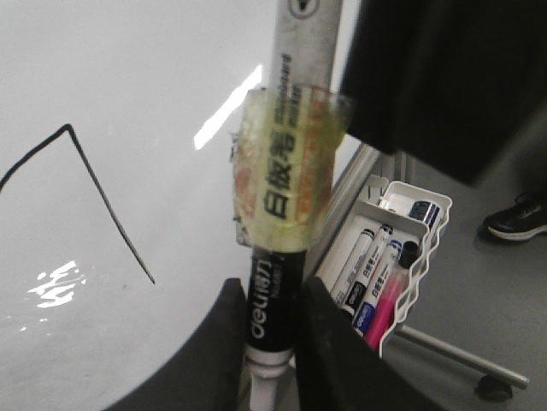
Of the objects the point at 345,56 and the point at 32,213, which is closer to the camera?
the point at 345,56

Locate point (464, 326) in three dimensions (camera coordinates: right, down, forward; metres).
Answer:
(0.467, 0.338, 1.042)

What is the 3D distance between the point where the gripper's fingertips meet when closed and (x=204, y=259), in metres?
0.122

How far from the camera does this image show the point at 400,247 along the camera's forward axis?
0.450 metres

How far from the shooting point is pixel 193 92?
0.820 feet

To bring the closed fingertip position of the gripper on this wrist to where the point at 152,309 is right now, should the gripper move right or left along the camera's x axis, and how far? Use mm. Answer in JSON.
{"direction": "left", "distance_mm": 60}

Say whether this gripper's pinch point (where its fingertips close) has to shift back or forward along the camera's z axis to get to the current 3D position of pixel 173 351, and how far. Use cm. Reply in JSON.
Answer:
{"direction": "forward", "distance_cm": 9.6}

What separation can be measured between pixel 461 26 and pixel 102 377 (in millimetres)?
195

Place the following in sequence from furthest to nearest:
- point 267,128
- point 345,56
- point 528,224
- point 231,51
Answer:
point 528,224 → point 231,51 → point 345,56 → point 267,128

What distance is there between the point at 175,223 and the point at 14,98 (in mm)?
94

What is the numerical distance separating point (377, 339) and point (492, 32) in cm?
35.2

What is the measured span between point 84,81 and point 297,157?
167 mm

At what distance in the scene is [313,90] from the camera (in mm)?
87

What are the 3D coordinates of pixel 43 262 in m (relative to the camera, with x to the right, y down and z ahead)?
(-0.102, 0.033, 0.188)

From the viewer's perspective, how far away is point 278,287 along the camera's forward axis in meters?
0.096

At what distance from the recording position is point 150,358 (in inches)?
8.08

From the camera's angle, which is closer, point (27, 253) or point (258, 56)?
point (27, 253)

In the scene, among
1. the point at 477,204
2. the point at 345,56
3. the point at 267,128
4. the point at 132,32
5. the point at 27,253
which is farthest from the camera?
the point at 477,204

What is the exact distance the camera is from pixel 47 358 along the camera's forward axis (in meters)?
0.181

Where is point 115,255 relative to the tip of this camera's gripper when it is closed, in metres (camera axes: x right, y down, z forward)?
(-0.076, -0.001, 0.089)

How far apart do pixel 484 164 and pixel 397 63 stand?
3.1 cm

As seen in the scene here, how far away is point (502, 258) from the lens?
1159 mm

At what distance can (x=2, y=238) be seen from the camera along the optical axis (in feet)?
0.593

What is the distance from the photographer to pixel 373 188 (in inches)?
22.24

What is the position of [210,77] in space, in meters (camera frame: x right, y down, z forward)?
(-0.039, -0.068, 0.259)

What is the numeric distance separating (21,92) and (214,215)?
4.37 inches

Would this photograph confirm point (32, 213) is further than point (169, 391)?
Yes
